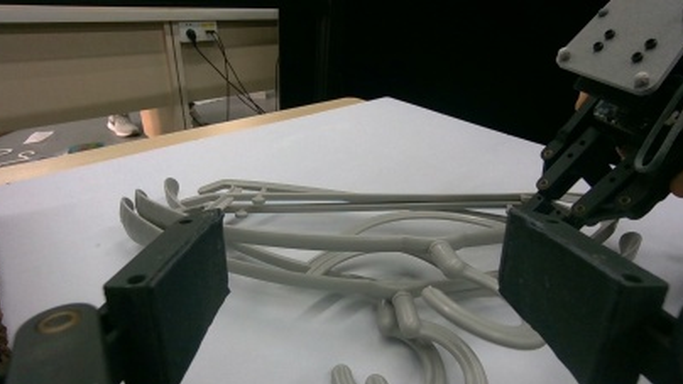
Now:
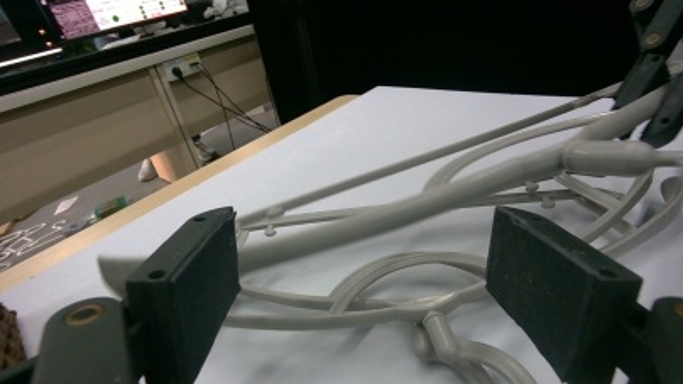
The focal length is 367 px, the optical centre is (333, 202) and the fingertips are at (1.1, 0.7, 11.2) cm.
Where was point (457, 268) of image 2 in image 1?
[427, 261]
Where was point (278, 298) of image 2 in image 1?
[258, 253]
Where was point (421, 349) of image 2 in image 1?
[385, 323]
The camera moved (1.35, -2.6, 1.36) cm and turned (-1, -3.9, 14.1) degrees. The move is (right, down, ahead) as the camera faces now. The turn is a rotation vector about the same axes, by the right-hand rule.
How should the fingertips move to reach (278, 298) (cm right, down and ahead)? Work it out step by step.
Match in image 1: (258, 253)
Lens distortion: small
With the camera's turn undone = (258, 253) rotated by (1, 3.9, -14.1) degrees = (297, 260)
Shift in y = 260 - 298 = -38 px
Pixels from centre = 260 - 202 = 58 px
Depth = (focal length * move down - pixels from centre * move ahead) / shift = (367 * (-2.6) - 58 * 1.36) / (-38) = (-954.2 - 78.88) / (-38) = -1033.08 / (-38) = 27.2 cm
Right of the camera = (x - centre x) * depth / focal length = (278 - 333) * 27.2 / 367 = -4.1 cm
Down from the camera = (y - centre y) * depth / focal length = (298 - 202) * 27.2 / 367 = 7.1 cm
Offset = (right, down, depth) - fingertips = (-4.1, 7.1, 27.2) - (1.1, 0.7, 11.2) = (-5.2, 6.4, 16.0) cm
Would closing now pinch that exact spot? no
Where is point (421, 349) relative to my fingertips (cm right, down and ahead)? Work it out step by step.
Match in image 1: (385, 323)
Lens distortion: small
With the camera's turn undone = (385, 323) rotated by (1, 3.9, -14.1) degrees = (438, 298)
Shift in y = 298 - 349 = -51 px
Pixels from centre = 298 - 202 = 96 px
Depth = (focal length * move down - pixels from centre * move ahead) / shift = (367 * (-2.6) - 96 * 1.36) / (-51) = (-954.2 - 130.56) / (-51) = -1084.76 / (-51) = 21.3 cm
Right of the camera: about 5.2 cm
Down from the camera: about 8.6 cm
Offset = (right, down, depth) - fingertips = (5.2, 8.6, 21.3) - (1.1, 0.7, 11.2) = (4.1, 7.9, 10.1) cm
Would closing now pinch that exact spot? no
